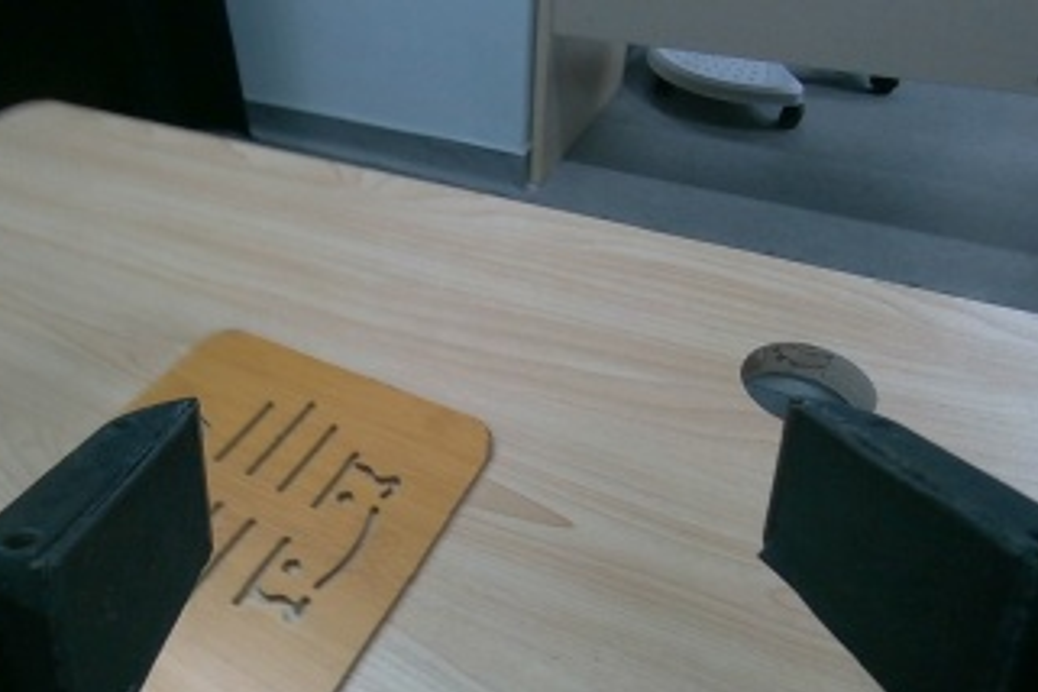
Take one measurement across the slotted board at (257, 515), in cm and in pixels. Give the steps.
Real size ≈ 13.6 cm
Edge pixels: (146, 687), (350, 373)
Size in the image = √((350 - 146)² + (687 - 373)²) = 374 px
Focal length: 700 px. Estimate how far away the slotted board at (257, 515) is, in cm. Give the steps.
Distance = focal length · real size / size in the image = 700 · 13.6 / 374 = 25.5 cm
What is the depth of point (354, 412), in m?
0.275
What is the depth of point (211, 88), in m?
1.463
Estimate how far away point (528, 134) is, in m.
1.490
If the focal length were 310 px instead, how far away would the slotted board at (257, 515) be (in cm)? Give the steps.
Distance = focal length · real size / size in the image = 310 · 13.6 / 374 = 11.3 cm
